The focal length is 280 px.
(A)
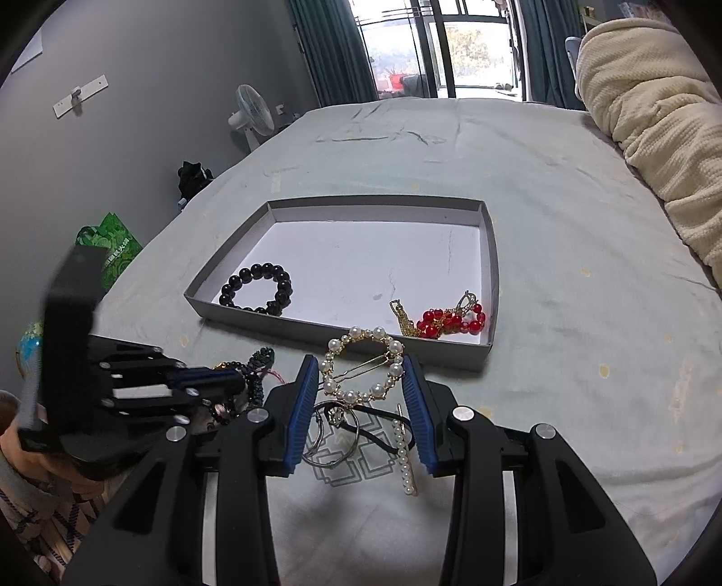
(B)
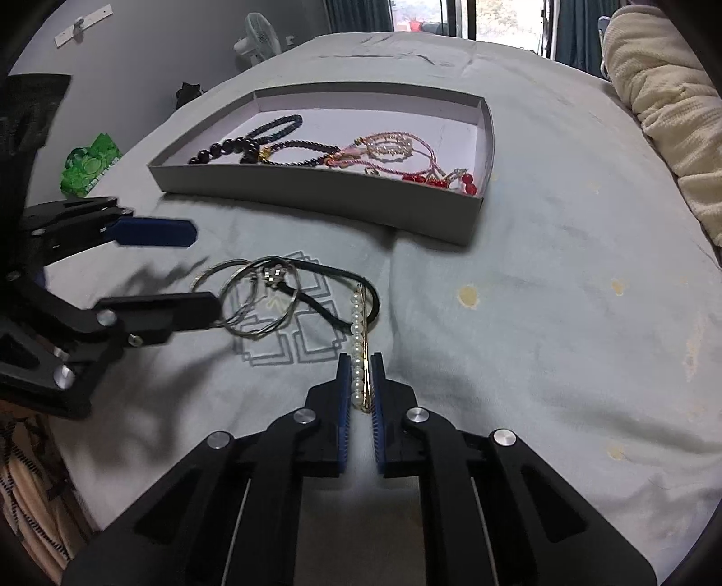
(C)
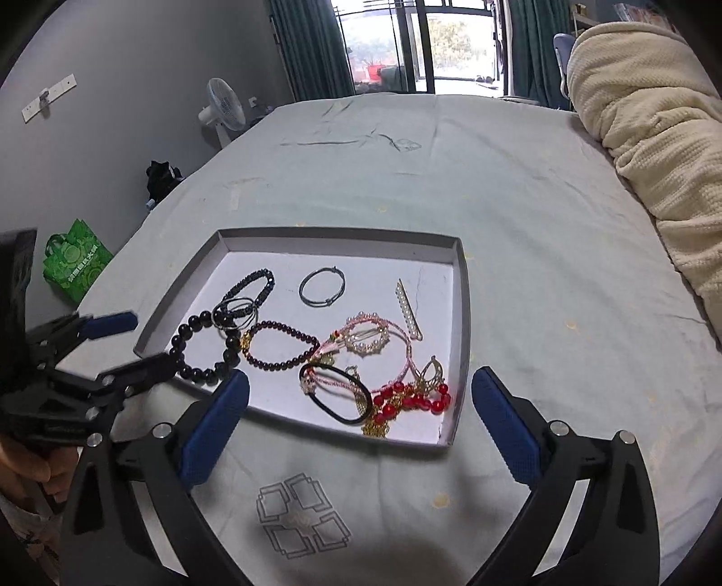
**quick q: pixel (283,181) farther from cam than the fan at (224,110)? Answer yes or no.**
no

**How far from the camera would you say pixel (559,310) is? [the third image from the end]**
198 mm

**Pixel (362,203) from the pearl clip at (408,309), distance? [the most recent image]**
187 mm

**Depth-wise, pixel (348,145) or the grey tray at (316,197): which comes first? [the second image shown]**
the grey tray at (316,197)

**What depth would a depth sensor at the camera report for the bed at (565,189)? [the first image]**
312 mm

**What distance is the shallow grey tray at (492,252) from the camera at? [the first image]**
227 mm

